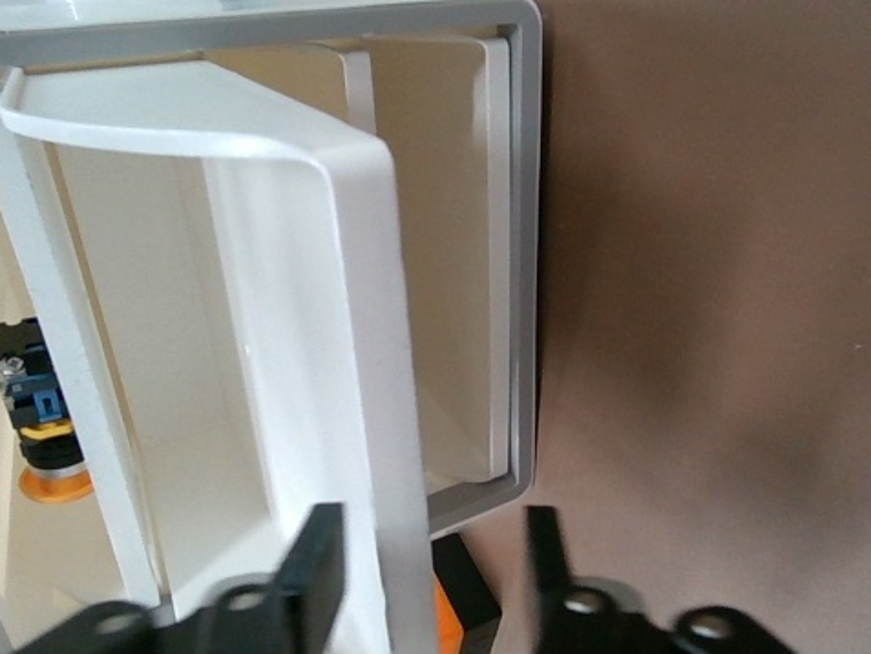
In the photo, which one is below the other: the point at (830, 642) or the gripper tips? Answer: the point at (830, 642)
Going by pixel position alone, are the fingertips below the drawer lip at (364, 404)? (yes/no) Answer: yes
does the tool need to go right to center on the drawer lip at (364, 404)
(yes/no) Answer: no
